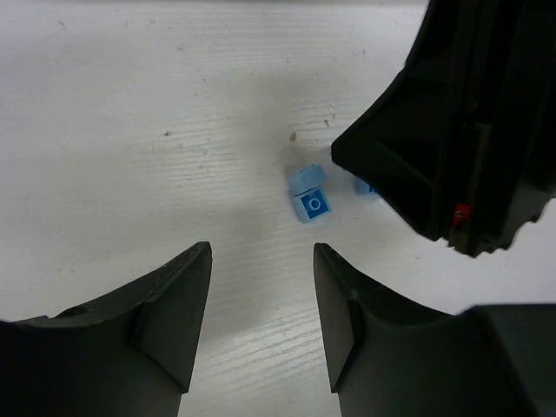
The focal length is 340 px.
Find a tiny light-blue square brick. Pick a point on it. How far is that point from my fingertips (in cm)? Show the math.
Where the fingertips would meet: at (266, 250), depth: about 14.9 cm
Tiny light-blue square brick: at (311, 206), depth: about 18.7 cm
Ahead = object depth - fingertip depth = 18.7 - 14.9 = 3.8 cm
Right of the fingertips: about 2.3 cm
Down from the fingertips: about -2.0 cm
Straight-line distance = sqrt(ahead^2 + right^2 + down^2) = sqrt(3.8^2 + 2.3^2 + (-2.0)^2) = 4.9 cm
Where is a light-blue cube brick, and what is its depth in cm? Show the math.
Position in the image: (307, 178)
Opposite edges: (289, 188), (324, 171)
Apparent size = sqrt((324 - 289)^2 + (188 - 171)^2) = 39 px
Actual size: about 2.2 cm
Distance from the camera = focal length * actual size / apparent size = 340 * 2.2 / 39 = 19.2 cm
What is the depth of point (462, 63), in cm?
9.1
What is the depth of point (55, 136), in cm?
16.2
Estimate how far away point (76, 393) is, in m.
0.056
